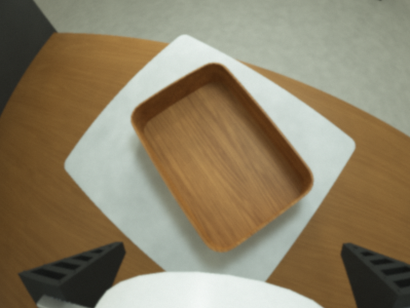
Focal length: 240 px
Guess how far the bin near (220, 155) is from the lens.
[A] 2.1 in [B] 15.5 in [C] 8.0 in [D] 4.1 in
B

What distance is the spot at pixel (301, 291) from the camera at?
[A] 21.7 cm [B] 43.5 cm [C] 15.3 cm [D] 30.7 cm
D

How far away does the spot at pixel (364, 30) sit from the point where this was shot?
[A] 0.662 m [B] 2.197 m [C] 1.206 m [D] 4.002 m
C

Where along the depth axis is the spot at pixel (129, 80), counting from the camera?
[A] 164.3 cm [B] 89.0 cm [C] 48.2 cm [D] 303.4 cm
C

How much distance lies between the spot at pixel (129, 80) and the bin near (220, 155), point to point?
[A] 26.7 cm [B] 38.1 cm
A

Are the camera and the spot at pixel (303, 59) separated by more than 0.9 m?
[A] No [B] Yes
B

